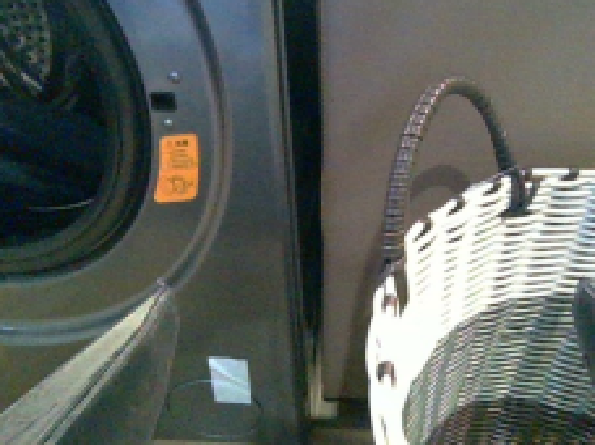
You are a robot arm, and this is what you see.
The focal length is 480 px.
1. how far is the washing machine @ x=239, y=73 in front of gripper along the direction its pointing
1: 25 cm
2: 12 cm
1: 25 cm
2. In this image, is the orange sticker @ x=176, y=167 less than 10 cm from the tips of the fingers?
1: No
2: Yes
1: No
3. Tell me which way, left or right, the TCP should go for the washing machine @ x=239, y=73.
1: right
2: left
2: left
